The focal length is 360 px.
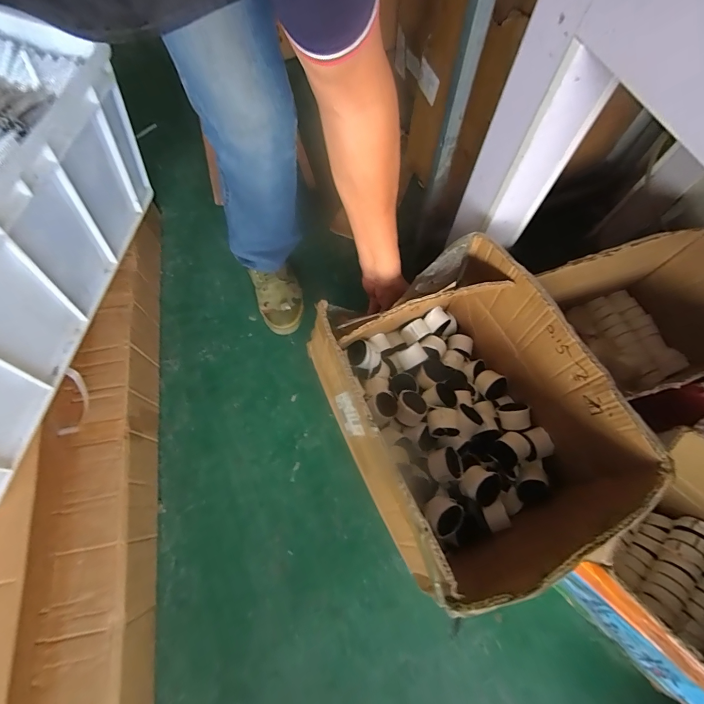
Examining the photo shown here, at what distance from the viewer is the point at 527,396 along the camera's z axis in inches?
26.00

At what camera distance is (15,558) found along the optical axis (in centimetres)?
44.7

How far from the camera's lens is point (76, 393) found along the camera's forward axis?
26.30 inches

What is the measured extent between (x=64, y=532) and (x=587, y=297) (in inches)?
45.22

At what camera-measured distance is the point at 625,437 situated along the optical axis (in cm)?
44.8

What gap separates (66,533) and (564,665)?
870 millimetres

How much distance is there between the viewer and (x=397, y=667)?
63.1 cm

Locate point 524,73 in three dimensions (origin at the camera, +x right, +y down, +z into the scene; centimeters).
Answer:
(20.1, -32.3, 42.4)

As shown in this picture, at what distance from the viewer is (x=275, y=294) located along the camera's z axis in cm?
84.1

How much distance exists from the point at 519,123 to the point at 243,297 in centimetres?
70.4

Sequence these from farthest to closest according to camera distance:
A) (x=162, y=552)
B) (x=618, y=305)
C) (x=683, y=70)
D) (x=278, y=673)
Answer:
(x=618, y=305)
(x=162, y=552)
(x=278, y=673)
(x=683, y=70)

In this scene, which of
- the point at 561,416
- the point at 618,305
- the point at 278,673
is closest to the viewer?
the point at 561,416

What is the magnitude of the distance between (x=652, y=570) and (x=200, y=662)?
31.73 inches

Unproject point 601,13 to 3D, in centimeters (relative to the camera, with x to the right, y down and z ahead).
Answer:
(22.1, -30.0, 32.3)

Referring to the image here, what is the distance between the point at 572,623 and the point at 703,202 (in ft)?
3.00

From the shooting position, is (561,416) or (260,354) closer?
(561,416)

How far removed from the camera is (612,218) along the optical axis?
0.90 m

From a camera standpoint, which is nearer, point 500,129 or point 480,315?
point 500,129

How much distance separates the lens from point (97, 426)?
25.21 inches

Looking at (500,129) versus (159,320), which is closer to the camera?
(500,129)

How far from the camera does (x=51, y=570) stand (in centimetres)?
57.4

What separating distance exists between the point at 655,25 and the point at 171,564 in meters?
0.97

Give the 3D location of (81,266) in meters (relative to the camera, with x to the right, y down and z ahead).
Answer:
(-0.399, -0.126, 0.538)
